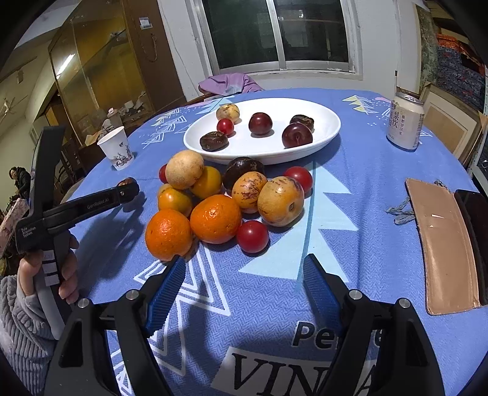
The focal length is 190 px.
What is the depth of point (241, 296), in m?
0.134
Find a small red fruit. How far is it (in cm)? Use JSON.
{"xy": [299, 174], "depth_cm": 18.2}
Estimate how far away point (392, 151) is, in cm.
22.2
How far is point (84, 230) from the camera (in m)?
0.230
